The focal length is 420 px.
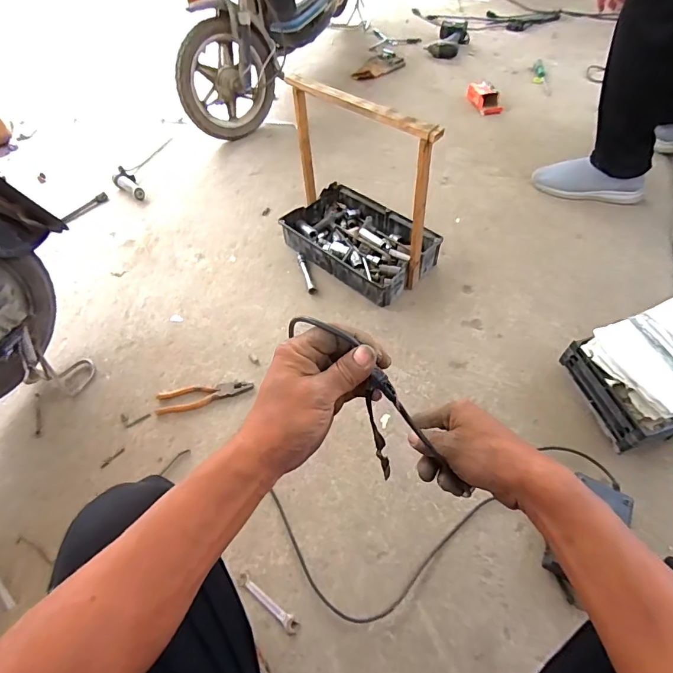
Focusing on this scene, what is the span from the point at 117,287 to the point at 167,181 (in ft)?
1.358

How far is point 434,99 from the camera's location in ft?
4.482

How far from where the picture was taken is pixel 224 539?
1.007ft

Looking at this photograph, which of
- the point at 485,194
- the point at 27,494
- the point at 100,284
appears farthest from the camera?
the point at 485,194

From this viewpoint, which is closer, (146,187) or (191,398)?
(191,398)

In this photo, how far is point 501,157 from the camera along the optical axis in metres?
1.232

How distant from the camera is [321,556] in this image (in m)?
0.656

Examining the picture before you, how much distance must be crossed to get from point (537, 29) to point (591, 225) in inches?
41.30

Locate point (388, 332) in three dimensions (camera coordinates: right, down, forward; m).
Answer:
(0.112, -0.008, 0.897)

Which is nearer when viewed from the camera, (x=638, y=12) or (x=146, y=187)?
(x=638, y=12)

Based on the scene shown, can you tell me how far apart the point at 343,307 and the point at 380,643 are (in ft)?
2.001

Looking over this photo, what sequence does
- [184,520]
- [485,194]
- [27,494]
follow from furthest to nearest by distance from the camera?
[485,194] > [27,494] > [184,520]

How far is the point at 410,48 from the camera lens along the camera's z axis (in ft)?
5.139

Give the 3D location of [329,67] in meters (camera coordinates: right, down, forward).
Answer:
(-0.025, -0.991, 1.548)

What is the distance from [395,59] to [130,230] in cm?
112.4

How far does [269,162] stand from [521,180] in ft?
2.362

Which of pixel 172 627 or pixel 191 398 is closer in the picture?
pixel 172 627

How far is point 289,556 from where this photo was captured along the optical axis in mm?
659

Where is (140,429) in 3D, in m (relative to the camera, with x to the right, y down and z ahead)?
(-0.365, 0.173, 0.783)

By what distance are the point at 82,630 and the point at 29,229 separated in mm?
666

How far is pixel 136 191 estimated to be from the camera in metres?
1.150

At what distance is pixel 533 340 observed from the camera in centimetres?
86.8

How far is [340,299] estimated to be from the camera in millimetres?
951
